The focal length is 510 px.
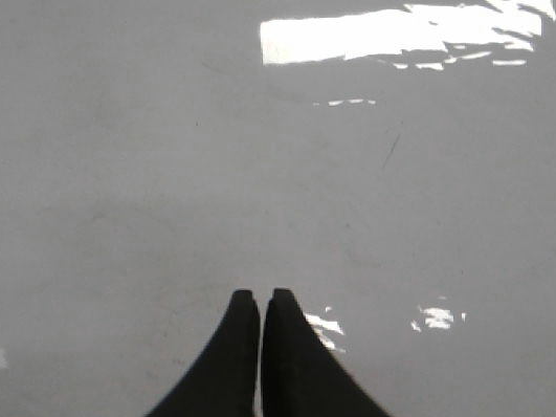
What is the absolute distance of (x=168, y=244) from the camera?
220mm

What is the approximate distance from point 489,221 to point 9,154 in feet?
0.683

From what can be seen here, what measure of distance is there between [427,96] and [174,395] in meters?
0.194

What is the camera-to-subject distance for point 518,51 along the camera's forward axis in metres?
0.237

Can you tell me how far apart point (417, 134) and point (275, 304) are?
0.149m

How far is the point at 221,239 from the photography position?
8.72 inches

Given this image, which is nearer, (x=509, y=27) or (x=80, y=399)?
(x=80, y=399)

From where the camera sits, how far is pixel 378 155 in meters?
0.228

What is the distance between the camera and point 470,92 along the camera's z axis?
23.3cm

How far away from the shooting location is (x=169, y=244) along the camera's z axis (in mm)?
220

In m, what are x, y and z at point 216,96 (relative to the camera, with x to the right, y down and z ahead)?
(-0.028, -0.050, 0.229)

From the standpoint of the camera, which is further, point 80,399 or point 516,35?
point 516,35

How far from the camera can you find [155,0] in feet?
0.764

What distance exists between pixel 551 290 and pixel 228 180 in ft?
0.469

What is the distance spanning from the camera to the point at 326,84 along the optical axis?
0.231 metres

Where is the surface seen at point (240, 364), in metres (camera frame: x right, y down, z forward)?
(-0.006, 0.024, 0.083)

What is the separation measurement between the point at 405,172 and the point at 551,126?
0.068 meters

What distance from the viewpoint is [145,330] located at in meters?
0.216

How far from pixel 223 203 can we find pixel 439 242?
94 millimetres

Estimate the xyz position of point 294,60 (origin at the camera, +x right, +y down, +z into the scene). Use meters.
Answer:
(0.008, -0.068, 0.233)
